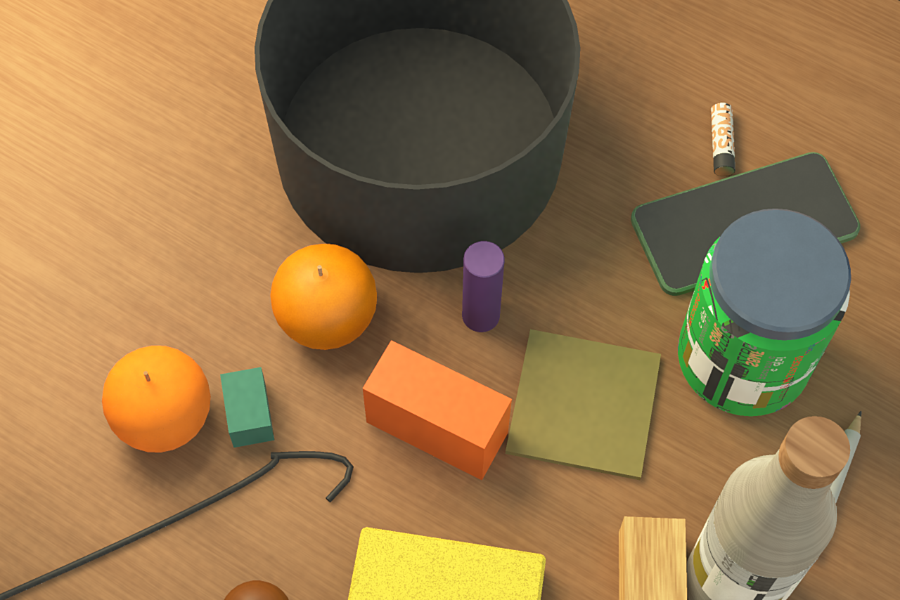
Please report the distance between the lens and the tile at (583,405). Use centimetres. Round it. Return JSON. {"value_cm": 99}
how much deeper in the frame is the spot at pixel (402,86) than the bottle at (771,518)
Use centimetres. Round it. Return JSON. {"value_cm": 31}
For the spot at pixel (451,183) and the spot at pixel (881,84), whose distance to the camera is larger? Return JSON. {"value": "spot at pixel (881,84)"}
How far apart, point to point, are the tile at (583,405) and the bottle at (771,518) (centimetres)? Round it. Return JSON. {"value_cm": 22}
How far is the phone at (718,204) from the block at (247,407) (centimetres)? Round it. Return JSON. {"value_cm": 34}
Let me check the distance from the spot at pixel (882,321) to the spot at pixel (524,210). Use centimetres. Round it. Return JSON. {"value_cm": 24}
